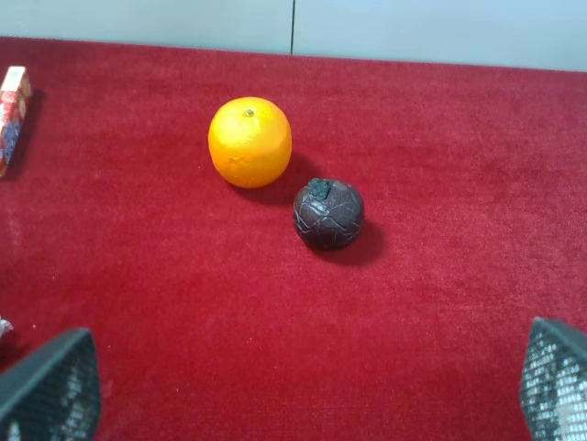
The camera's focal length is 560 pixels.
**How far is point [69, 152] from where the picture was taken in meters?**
Around 0.526 m.

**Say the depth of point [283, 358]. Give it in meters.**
Around 0.406 m.

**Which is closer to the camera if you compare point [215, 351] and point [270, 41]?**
Point [215, 351].

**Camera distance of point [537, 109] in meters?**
Around 0.615 m.

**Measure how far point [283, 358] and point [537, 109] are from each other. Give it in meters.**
Around 0.408 m.

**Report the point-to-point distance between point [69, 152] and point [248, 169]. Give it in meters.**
Around 0.181 m.

